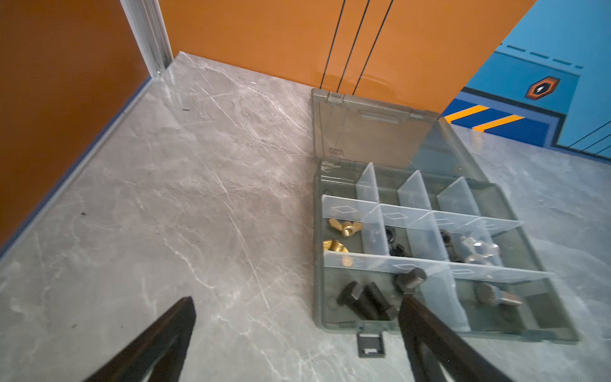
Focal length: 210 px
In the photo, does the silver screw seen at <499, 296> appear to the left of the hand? no
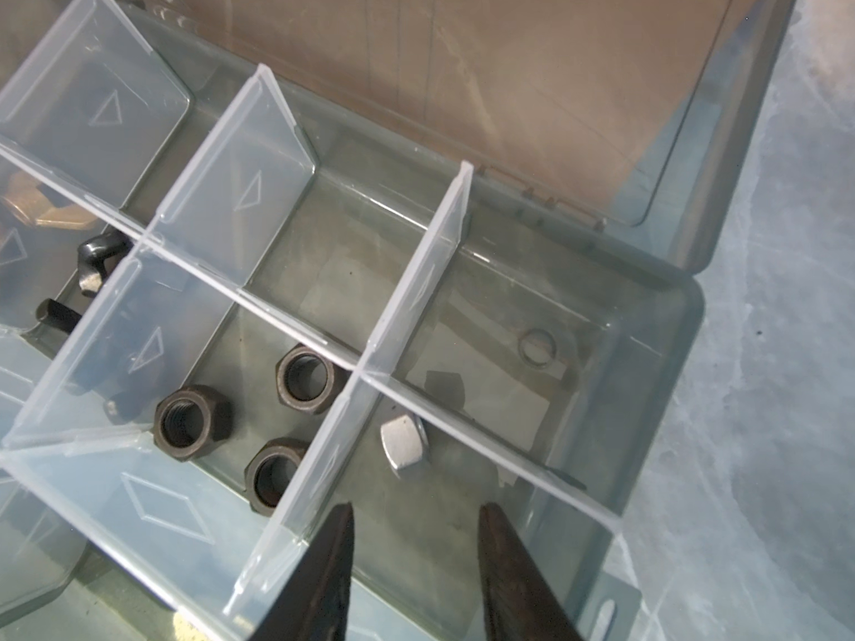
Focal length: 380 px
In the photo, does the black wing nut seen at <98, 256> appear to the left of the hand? yes
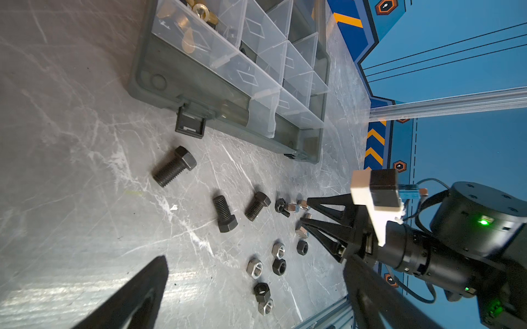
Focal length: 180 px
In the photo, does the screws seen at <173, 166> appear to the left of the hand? yes
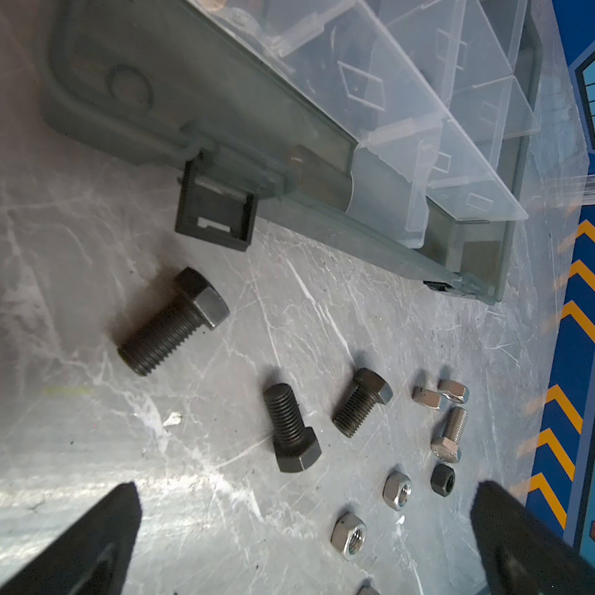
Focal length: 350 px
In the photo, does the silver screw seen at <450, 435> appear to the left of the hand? no
